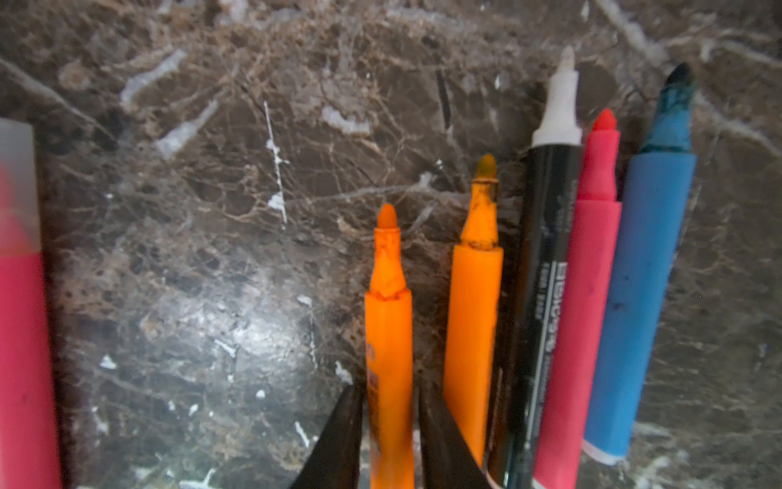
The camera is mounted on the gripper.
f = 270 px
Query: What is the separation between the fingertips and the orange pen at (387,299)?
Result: 1.6 in
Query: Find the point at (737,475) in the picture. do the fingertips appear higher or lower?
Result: higher
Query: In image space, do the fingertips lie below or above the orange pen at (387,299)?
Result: below
